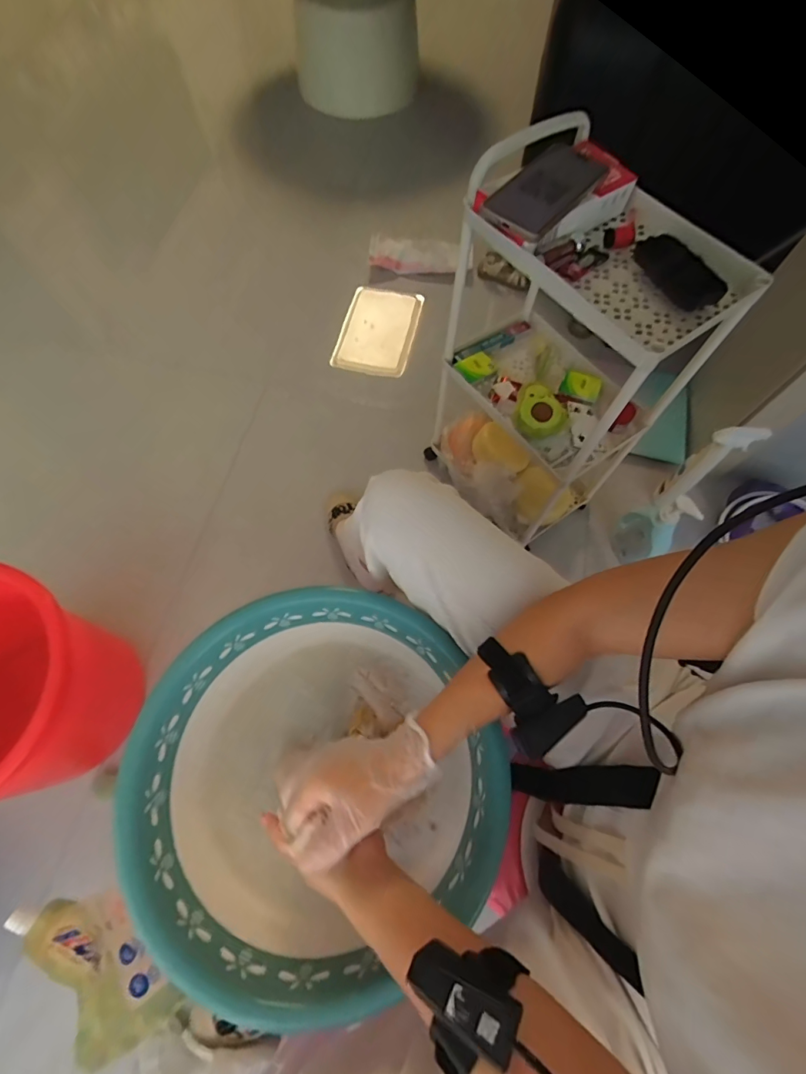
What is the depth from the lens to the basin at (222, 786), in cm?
48.5
